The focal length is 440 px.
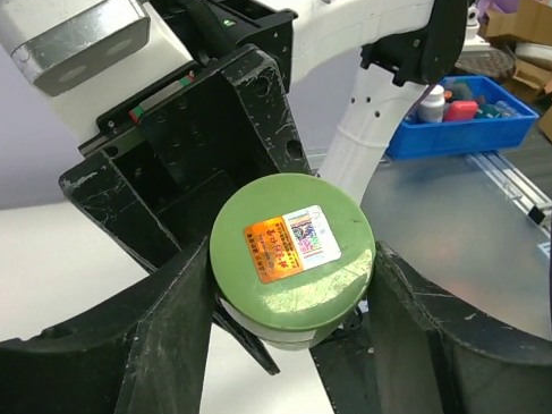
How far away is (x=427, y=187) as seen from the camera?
34.11 inches

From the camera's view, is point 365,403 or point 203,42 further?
point 365,403

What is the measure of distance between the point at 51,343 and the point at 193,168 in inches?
5.65

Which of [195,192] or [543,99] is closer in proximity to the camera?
[195,192]

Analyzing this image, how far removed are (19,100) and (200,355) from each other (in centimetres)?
69.5

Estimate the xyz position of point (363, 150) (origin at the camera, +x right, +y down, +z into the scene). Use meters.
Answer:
(0.099, -0.064, 0.498)

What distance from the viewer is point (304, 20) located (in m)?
0.306

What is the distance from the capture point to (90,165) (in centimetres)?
16.8

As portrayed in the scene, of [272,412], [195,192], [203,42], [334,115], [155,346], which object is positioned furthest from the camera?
[334,115]

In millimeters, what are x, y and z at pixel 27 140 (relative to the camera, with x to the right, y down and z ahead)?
(-402, -109, 720)

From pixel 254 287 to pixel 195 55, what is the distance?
0.187 metres

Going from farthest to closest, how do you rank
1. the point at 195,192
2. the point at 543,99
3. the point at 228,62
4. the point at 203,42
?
the point at 543,99, the point at 203,42, the point at 195,192, the point at 228,62

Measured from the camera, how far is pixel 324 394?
1.800 feet

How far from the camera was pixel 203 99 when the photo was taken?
18.6 centimetres

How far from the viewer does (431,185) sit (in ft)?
2.855

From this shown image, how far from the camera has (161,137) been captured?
18.6 cm

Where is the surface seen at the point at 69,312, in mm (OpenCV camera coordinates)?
(-273, 140, 594)

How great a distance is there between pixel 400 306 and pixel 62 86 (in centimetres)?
13.3

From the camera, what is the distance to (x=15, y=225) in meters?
0.693

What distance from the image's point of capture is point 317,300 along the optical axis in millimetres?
125

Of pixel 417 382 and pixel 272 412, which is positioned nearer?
pixel 417 382

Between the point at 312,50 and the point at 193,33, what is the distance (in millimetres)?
103

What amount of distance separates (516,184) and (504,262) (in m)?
0.245
